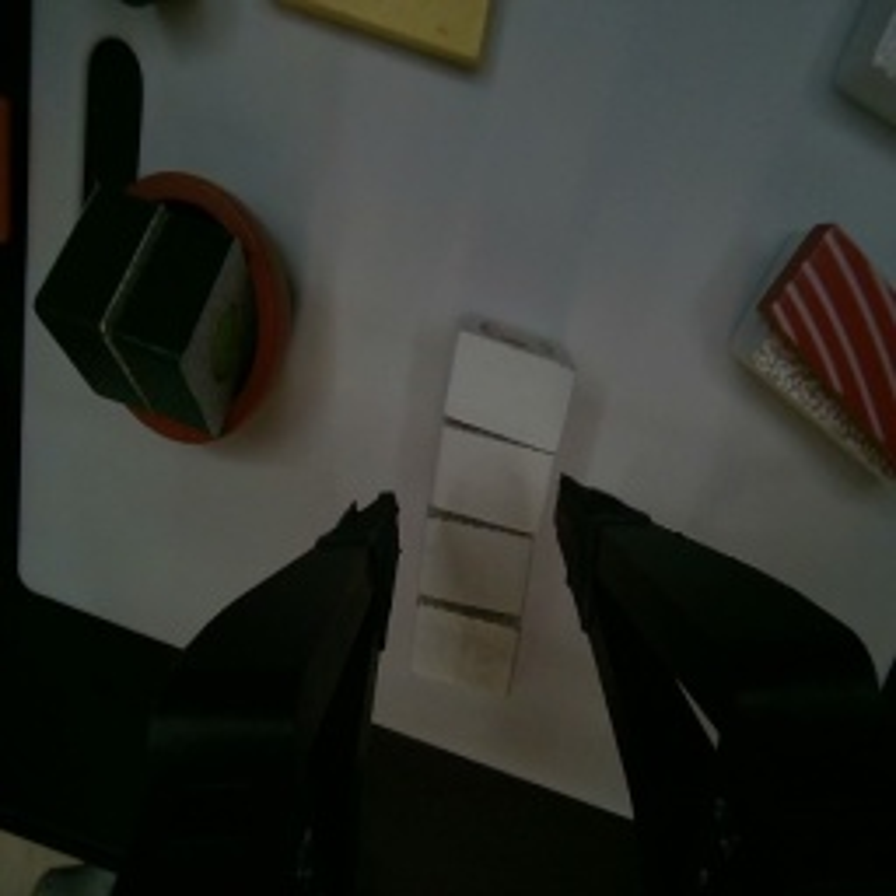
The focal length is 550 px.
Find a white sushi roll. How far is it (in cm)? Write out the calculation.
Location: (495, 474)
Opposite edges: (440, 466), (544, 496)
Span in the image = sqrt((544 - 440)^2 + (496 - 466)^2) = 108 px
Physical span ≈ 3.5 cm
Distance = focal length * physical span / span in the image = 550 * 3.5 / 108 = 17.8 cm
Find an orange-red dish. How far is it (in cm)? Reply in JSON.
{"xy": [271, 309], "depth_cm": 18.4}
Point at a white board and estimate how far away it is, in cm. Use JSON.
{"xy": [666, 435], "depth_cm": 20.3}
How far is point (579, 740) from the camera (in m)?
0.23
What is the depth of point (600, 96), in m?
0.18
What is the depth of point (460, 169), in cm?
19.6
